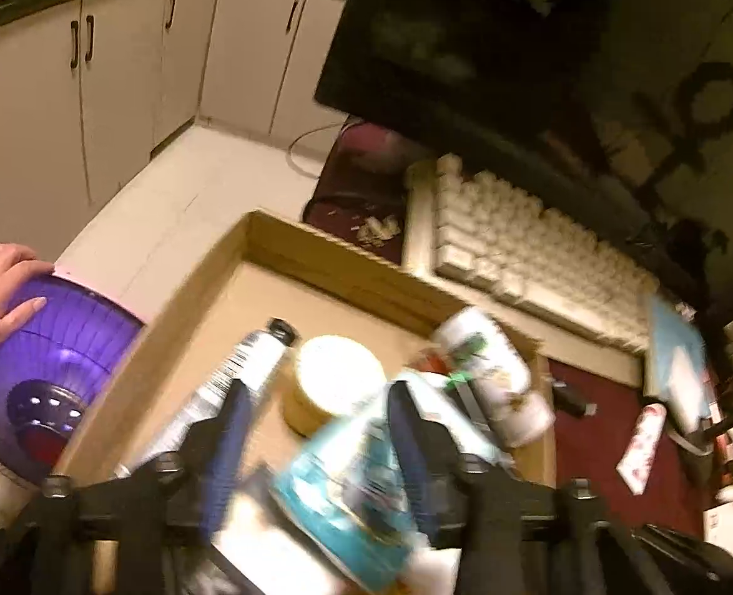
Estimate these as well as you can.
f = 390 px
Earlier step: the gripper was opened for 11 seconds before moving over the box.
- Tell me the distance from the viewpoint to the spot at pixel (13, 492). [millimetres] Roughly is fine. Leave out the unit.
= 477
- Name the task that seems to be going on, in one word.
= Picking
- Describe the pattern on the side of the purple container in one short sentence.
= It has a pattern of thin lines running along its side.
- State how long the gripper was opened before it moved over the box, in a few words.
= 11 seconds
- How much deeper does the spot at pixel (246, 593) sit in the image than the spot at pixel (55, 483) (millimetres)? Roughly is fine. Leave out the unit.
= 37
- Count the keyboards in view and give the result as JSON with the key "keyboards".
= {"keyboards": 1}
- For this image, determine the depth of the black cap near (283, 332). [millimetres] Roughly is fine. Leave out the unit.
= 175
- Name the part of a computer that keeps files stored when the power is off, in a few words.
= The hard drive or SSD
